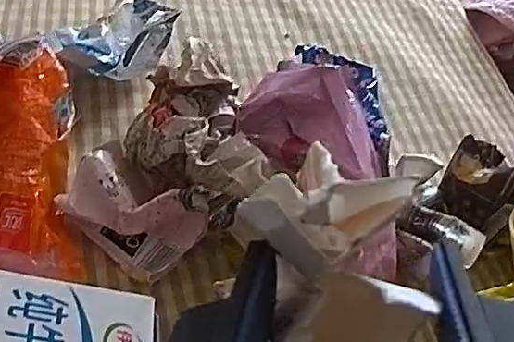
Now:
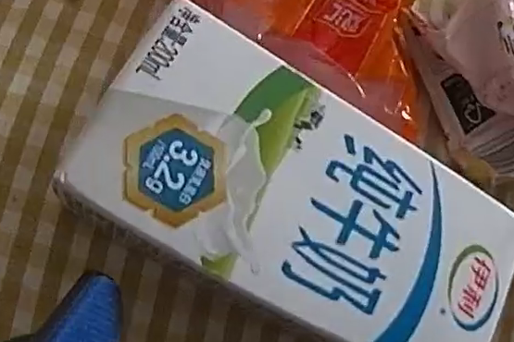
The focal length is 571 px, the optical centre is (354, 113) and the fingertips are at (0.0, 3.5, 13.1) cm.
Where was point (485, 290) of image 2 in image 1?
out of view
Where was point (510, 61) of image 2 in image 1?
[115, 201]
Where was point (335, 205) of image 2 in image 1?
[18, 329]
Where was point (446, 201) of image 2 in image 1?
[86, 305]
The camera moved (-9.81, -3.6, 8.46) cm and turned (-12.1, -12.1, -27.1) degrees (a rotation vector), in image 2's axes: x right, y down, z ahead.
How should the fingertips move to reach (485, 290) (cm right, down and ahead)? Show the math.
Match in image 1: out of view, so can't triangulate
Depth by eye ≈ 13.7 cm
Right of the camera ≈ 3.3 cm
Down from the camera ≈ 4.5 cm
Offset = (right, down, depth) - fingertips = (3.3, 4.5, 13.7) - (0.0, 3.5, 13.1) = (3.3, 1.0, 0.6) cm
Between the fingers? maybe
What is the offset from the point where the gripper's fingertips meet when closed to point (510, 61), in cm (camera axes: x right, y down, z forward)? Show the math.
Match in image 1: (115, 201)
Lens distortion: too large to triangulate
Depth by eye ≈ 16.9 cm
Right of the camera ≈ 4.8 cm
Down from the camera ≈ -1.6 cm
Offset = (right, down, depth) - fingertips = (4.8, -1.6, 16.9) - (0.0, 3.5, 13.1) = (4.8, -5.1, 3.8) cm
Between the fingers? no
